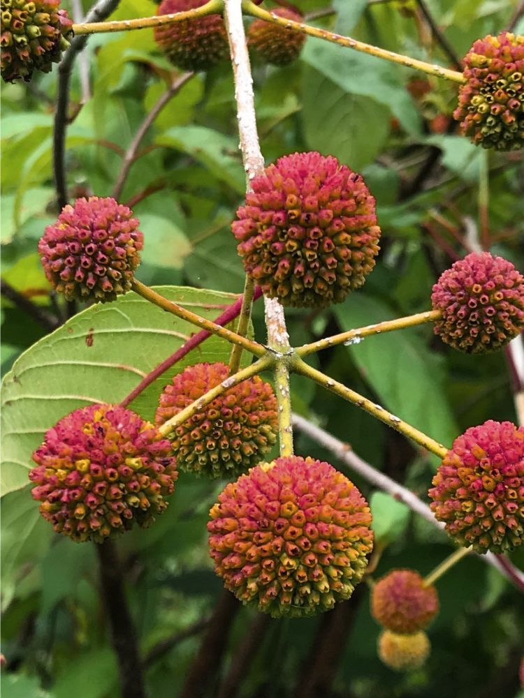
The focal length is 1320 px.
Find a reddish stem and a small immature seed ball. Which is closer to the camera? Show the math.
Reddish stem: at (187, 347), depth ≈ 19.2 cm
Small immature seed ball: at (291, 537), depth ≈ 15.7 cm
Depths: 15.7 < 19.2
Closer: small immature seed ball
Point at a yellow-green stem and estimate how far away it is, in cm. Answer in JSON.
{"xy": [370, 407], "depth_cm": 16.5}
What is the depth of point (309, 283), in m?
0.163
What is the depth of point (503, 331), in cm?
18.0
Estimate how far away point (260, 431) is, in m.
0.180
